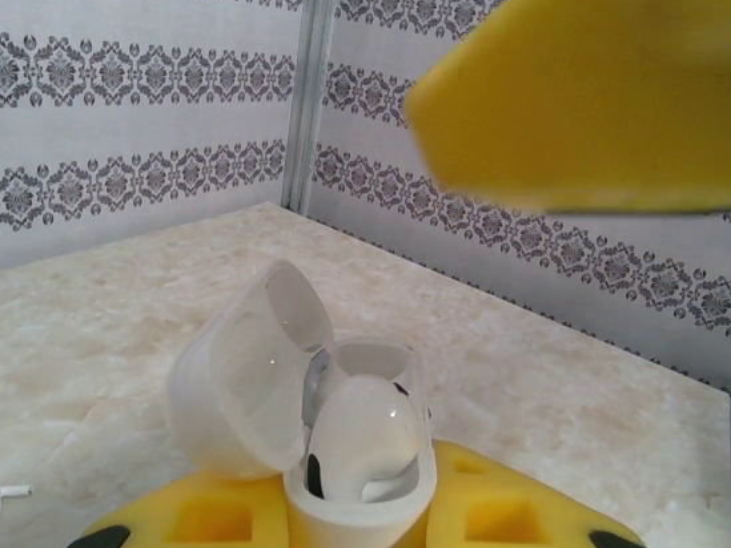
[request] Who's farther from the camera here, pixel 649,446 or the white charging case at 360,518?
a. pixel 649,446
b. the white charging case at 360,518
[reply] a.
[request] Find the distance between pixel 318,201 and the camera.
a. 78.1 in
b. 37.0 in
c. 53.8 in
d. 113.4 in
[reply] b.
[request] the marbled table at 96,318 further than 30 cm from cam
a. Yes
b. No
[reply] a.
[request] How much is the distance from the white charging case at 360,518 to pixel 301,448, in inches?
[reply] 0.5 in.
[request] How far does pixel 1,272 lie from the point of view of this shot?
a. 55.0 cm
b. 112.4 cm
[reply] a.
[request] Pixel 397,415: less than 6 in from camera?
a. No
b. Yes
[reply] b.
